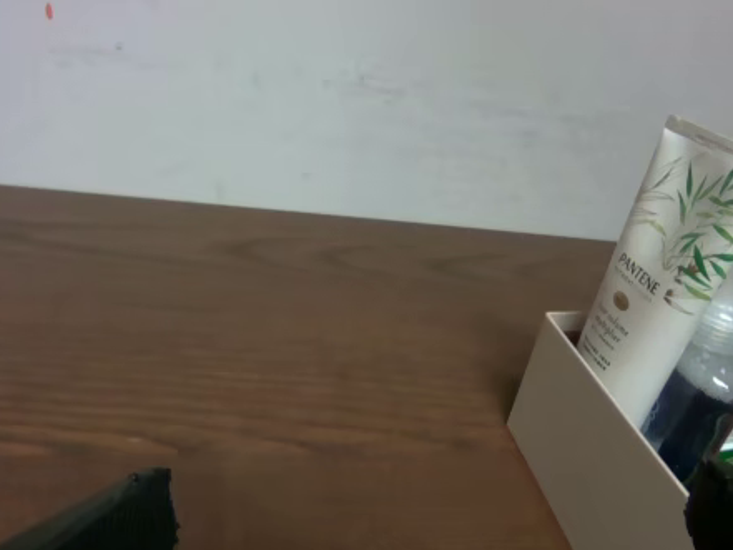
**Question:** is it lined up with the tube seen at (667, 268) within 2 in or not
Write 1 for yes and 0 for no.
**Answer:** 0

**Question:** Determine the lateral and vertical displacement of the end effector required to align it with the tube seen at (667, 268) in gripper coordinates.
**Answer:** right by 4.5 in, then down by 0.9 in

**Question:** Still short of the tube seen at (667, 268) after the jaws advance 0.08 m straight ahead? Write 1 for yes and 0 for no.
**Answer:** 1

